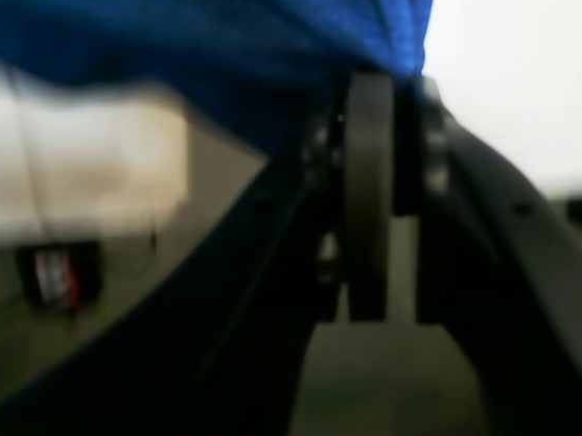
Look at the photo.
1. How far do you reckon the spot at pixel 452,7 is from the spot at pixel 506,245?
[1] 16 cm
[2] 75 cm
[3] 35 cm
1
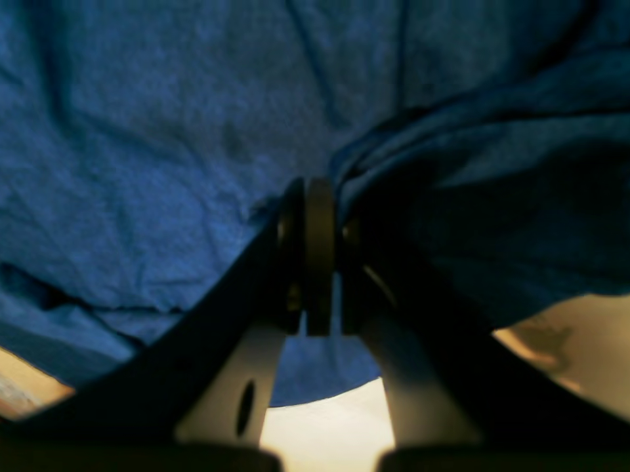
2. How far do you reckon the spot at pixel 147,144 is from the spot at pixel 176,23?
[1] 5 cm
[2] 2 cm
1
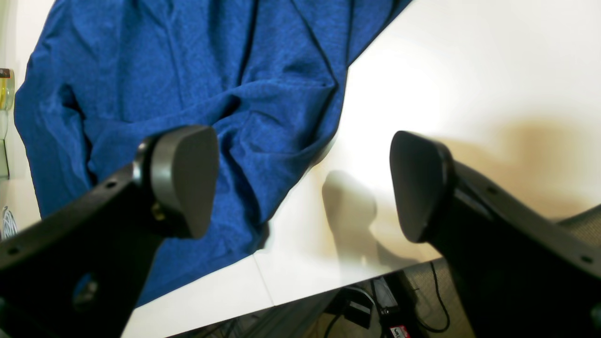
3. How far do you reckon the spot at pixel 388,236 is from the spot at pixel 191,62?
[1] 48 cm
[2] 23 cm
2
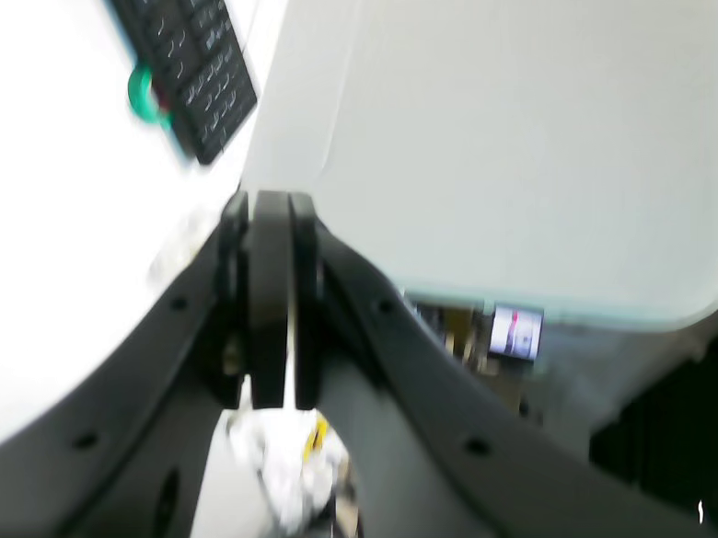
4. How far do you reckon the spot at pixel 704,222 is from the spot at pixel 36,469?
[1] 49 cm
[2] 34 cm
[3] 16 cm
[4] 24 cm
1
